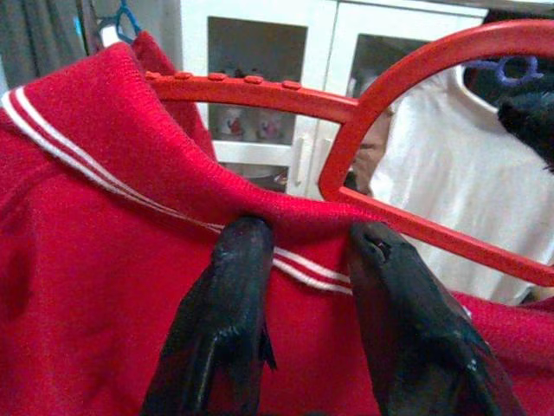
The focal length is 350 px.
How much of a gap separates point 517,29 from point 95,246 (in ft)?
0.478

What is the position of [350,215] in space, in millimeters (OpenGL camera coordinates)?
(19, -2, -96)

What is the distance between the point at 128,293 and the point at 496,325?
4.33 inches

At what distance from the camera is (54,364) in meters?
0.119

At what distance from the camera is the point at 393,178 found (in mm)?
529

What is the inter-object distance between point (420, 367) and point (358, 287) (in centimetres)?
2.5

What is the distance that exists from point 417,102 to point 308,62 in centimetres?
38.9

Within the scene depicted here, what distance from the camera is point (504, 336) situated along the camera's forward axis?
88 mm

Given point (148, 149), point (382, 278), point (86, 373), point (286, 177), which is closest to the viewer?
point (382, 278)

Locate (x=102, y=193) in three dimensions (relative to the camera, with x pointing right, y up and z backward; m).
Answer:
(-0.056, 0.004, -0.111)

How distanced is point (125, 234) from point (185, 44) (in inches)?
29.80

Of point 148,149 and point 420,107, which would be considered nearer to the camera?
point 148,149

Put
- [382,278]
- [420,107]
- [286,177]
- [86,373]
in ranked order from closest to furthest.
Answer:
[382,278]
[86,373]
[420,107]
[286,177]

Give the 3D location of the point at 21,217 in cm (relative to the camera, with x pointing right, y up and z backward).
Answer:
(-8.3, -0.3, -11.2)

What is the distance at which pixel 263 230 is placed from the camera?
86 millimetres

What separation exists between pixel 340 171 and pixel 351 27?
0.767m

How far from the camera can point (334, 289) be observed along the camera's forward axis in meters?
0.102

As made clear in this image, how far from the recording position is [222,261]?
7.2 centimetres

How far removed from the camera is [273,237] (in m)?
0.096

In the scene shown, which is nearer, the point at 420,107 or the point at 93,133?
the point at 93,133

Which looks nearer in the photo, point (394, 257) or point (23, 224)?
point (394, 257)

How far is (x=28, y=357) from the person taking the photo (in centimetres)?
11.9

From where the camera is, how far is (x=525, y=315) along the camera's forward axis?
0.092 m
